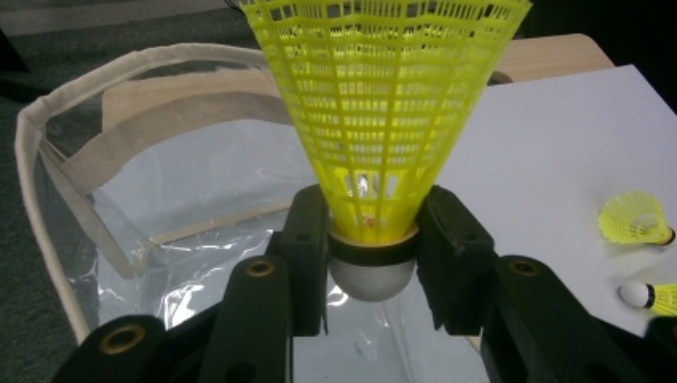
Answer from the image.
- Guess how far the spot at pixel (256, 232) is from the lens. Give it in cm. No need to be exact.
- Roughly 35 cm.
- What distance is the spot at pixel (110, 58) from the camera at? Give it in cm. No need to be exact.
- Roughly 122 cm.
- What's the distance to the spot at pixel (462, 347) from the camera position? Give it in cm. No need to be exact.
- Roughly 33 cm.
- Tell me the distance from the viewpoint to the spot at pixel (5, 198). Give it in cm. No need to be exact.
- Roughly 97 cm.
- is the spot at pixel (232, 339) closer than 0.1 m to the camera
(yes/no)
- Yes.
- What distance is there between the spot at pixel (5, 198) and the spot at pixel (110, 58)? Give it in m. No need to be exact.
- Roughly 0.57 m.
